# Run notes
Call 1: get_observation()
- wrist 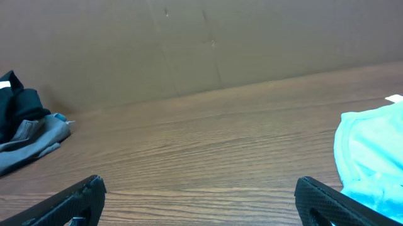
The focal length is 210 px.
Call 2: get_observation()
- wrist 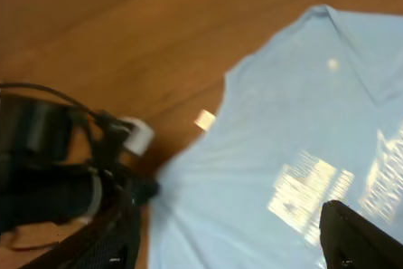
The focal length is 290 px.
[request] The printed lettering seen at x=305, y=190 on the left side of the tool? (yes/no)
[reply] No
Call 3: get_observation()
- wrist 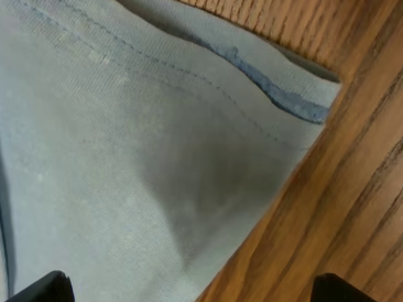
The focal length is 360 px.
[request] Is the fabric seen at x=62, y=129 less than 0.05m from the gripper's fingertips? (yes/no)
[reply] No
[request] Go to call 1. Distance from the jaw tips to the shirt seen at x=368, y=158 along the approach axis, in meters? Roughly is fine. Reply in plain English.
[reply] About 0.17m, forward only.
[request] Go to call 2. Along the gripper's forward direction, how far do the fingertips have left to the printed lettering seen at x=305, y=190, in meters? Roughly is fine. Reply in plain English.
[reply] Roughly 0.23m ahead of the tips.
